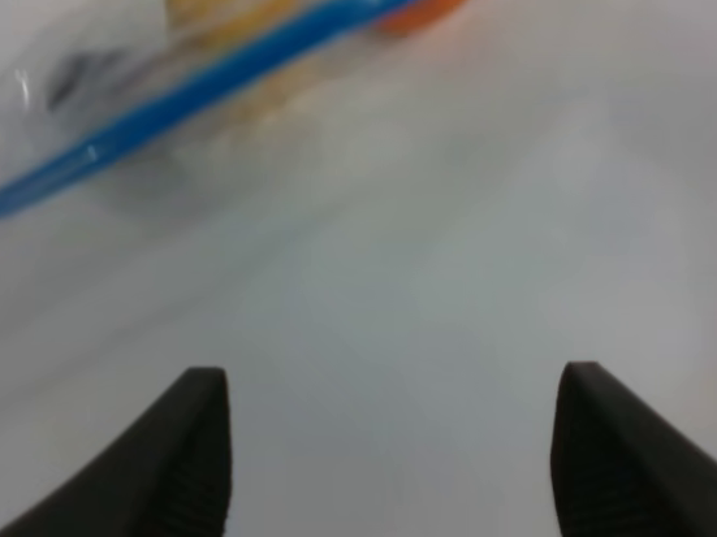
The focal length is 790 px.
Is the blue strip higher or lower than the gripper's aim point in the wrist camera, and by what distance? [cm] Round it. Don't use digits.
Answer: Up by four centimetres
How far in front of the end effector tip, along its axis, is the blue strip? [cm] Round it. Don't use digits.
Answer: Fifteen centimetres
